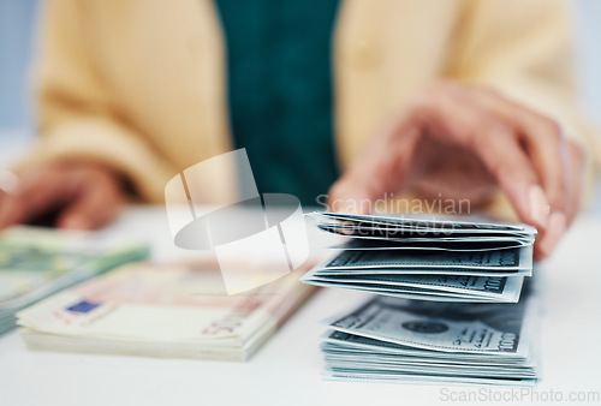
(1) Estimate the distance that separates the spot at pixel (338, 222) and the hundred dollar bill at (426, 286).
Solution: 33 mm
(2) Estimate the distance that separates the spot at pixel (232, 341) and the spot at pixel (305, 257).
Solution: 77 mm
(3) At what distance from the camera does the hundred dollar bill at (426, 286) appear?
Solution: 251 mm
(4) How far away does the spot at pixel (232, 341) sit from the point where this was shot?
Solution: 264 mm
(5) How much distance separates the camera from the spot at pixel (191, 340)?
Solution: 267 mm
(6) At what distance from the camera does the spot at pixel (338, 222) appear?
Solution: 257 mm
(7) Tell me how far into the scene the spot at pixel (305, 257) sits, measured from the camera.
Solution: 334 mm
